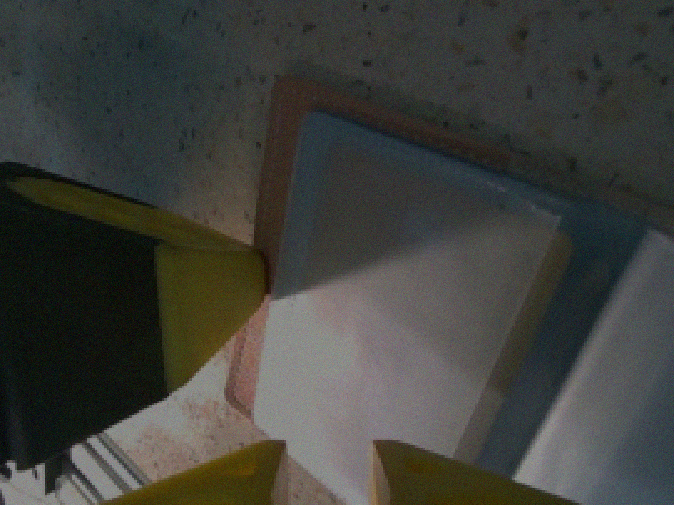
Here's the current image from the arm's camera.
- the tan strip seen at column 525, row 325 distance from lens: 10.0 centimetres
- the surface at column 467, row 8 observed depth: 10.1 centimetres
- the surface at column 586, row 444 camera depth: 10.0 centimetres
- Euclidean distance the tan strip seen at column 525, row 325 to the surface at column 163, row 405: 15.7 centimetres
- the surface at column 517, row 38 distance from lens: 9.8 centimetres
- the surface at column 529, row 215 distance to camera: 9.5 centimetres
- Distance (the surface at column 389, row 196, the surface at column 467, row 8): 3.8 centimetres
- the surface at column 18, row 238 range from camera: 9.7 centimetres
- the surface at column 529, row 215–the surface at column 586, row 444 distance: 4.5 centimetres
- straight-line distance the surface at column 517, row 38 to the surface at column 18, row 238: 9.9 centimetres
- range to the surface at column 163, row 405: 20.7 centimetres
